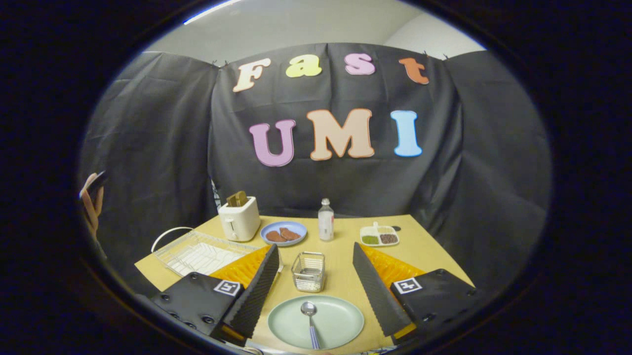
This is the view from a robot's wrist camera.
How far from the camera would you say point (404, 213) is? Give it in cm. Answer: roughly 84.6 centimetres
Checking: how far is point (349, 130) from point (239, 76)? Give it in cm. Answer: roughly 96.3 centimetres
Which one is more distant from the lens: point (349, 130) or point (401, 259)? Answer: point (349, 130)
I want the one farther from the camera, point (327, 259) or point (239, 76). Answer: point (239, 76)
